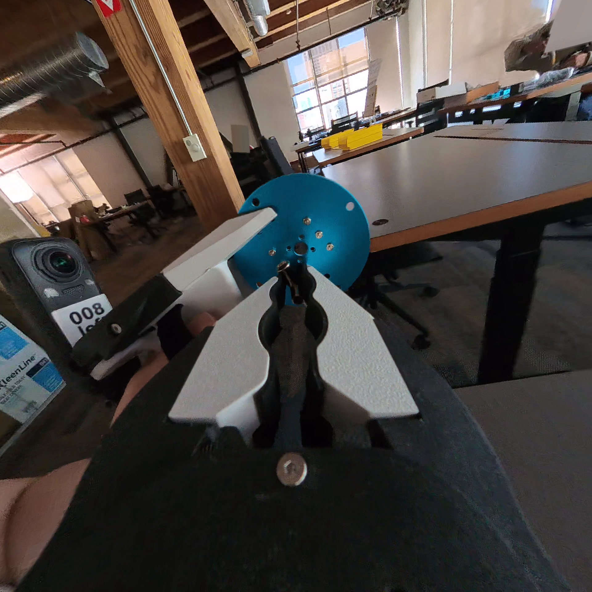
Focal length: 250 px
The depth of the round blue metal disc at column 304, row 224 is fourteen centimetres.
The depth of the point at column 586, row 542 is sixteen centimetres.
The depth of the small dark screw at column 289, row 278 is thirteen centimetres.
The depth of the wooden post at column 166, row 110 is one hundred thirty-seven centimetres.
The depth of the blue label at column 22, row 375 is one hundred sixty-four centimetres.
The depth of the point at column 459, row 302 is one hundred thirty-three centimetres.
